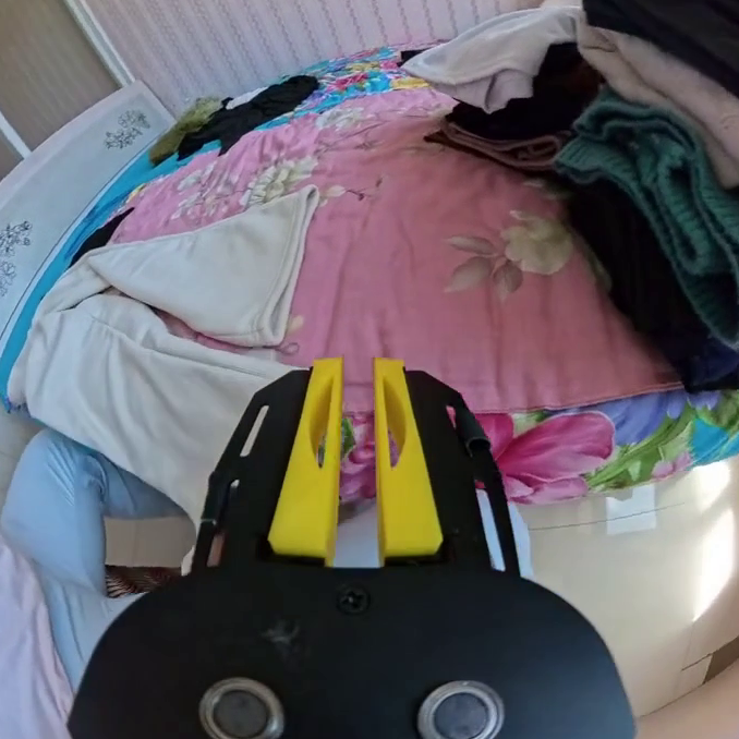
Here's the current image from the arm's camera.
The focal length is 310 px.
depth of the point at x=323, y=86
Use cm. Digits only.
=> 75.0
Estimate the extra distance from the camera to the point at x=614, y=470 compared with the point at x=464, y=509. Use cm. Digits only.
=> 12.5
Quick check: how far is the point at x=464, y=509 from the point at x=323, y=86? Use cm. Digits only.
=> 119.8
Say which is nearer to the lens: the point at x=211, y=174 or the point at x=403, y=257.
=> point at x=403, y=257
